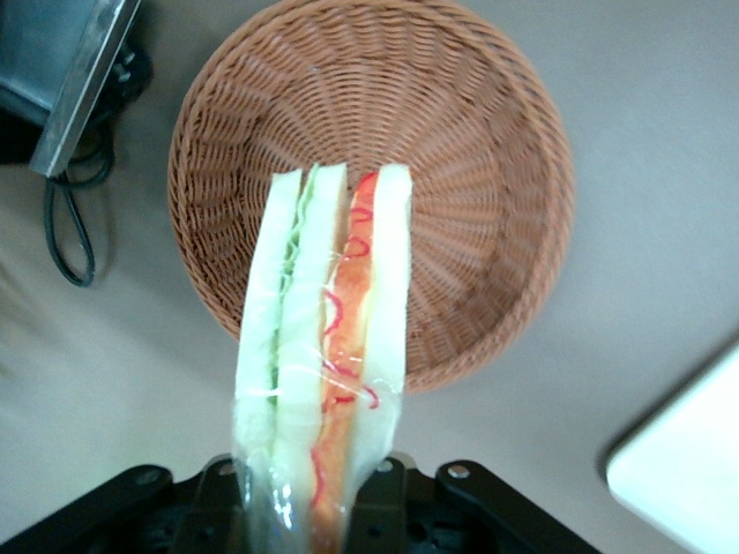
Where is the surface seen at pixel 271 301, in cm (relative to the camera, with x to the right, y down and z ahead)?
(-2.9, 0.5, 12.9)

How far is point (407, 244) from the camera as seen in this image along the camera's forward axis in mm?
139

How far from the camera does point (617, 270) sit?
1.168 feet

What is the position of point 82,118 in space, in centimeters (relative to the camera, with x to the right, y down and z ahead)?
(-20.1, -11.4, 30.8)

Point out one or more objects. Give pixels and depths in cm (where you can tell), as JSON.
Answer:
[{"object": "round reddish-brown wicker basket", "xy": [462, 151], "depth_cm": 32.9}, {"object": "cream-beige tray", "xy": [681, 463], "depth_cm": 39.5}, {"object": "clear-wrapped sandwich", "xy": [326, 347]}]

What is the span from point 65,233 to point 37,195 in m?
0.041

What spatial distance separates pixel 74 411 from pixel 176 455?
0.125 m

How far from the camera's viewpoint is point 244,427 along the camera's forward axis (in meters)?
0.115

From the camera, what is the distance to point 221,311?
0.363 metres

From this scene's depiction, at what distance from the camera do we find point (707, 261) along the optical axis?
34.2 cm

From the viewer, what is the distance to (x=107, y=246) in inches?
16.74

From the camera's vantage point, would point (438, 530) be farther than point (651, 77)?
No

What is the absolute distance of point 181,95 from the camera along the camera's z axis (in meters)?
0.367

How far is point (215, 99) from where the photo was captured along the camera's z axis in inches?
12.46

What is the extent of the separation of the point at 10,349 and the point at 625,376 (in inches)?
24.40

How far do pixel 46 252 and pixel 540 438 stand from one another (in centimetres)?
50.9

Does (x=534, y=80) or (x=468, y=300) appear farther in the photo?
(x=468, y=300)

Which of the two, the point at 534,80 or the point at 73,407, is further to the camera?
the point at 73,407
